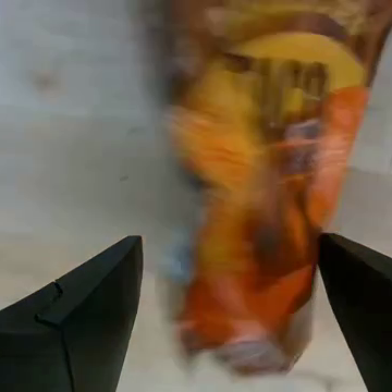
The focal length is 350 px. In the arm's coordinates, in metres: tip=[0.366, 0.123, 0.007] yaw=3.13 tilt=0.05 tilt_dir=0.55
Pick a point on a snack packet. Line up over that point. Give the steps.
Snack packet: pixel (267, 186)
Going straight down, the gripper lands at: (239, 253)
Offset right in the image ≈ 0.006 m
Offset up in the image ≈ 0.025 m
Image right, in the arm's axes = (cos(yaw), sin(yaw)) = (cos(3.13), sin(3.13)) = (-1.000, 0.012)
Image up, in the arm's axes = (-sin(yaw), cos(yaw)) = (-0.012, -1.000)
Move = offset right · image right + offset up · image up = 0.006 · (-1.000, 0.012) + 0.025 · (-0.012, -1.000) = (-0.006, -0.025) m
New position = tip + move = (0.366, 0.123) + (-0.006, -0.025) = (0.360, 0.098) m
Length of the move = √((-0.006)² + (-0.025)²) = 0.026 m
Lined up before moving (within 0.02 m)? 0.026 ≥ 0.02, so no
